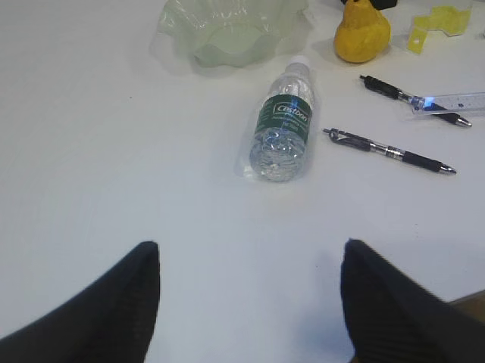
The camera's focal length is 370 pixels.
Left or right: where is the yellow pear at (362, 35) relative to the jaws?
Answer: Right.
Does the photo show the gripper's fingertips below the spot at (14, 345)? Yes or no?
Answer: No.
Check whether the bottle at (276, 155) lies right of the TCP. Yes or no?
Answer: Yes.
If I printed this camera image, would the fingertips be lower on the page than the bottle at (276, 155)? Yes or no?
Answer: Yes.
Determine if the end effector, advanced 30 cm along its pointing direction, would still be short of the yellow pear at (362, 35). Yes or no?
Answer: Yes.
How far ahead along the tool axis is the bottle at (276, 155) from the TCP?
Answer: Roughly 262 mm.
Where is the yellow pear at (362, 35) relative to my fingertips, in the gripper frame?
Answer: 151 mm to the right / 60 mm up / 418 mm forward.
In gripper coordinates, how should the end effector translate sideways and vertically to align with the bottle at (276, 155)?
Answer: 31 mm to the right / 52 mm down.
